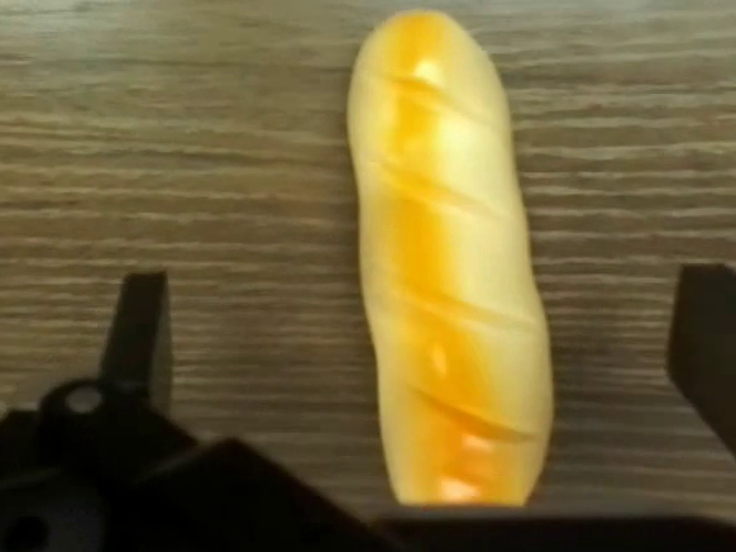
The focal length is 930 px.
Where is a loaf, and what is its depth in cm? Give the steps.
Position in the image: (447, 255)
Endpoints: (360, 273), (530, 249)
Apparent size = √((530 - 360)² + (273 - 249)²) = 172 px
Actual size ≈ 3.5 cm
Depth = focal length × actual size / apparent size = 930 × 3.5 / 172 = 18.9 cm
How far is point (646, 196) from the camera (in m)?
0.202
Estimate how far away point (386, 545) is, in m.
0.083
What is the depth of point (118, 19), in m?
0.209
